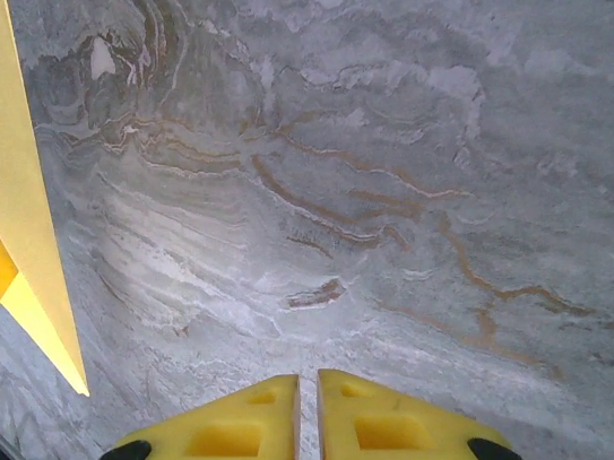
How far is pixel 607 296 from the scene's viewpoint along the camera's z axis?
91mm

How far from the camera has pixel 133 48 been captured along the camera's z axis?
7.12 inches

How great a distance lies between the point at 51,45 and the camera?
227 mm

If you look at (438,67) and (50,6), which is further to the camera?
(50,6)

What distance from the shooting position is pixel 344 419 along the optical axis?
70mm

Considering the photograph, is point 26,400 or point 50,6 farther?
point 26,400

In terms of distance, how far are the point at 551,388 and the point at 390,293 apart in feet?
0.144

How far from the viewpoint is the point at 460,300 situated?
111mm

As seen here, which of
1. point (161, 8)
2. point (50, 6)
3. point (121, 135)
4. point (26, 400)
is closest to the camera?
point (161, 8)

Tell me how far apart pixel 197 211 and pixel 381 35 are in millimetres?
96

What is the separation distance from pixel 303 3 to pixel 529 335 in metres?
0.106

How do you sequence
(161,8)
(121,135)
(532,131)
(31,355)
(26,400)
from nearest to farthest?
(532,131) → (161,8) → (121,135) → (31,355) → (26,400)

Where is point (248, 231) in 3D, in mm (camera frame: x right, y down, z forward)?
(-21, 0, 155)

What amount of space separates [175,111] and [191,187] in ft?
0.098

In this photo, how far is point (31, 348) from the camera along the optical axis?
32.7cm

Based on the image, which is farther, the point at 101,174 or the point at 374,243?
the point at 101,174

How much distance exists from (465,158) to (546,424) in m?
0.065

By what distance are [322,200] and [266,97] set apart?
0.038m

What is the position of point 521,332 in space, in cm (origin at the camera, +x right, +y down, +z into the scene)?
(5.0, 2.4, 10.3)

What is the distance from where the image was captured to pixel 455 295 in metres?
0.111

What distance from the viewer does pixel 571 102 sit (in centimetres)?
8.9

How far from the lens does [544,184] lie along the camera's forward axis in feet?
0.310

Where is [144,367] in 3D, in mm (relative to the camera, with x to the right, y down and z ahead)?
(-82, 69, 221)
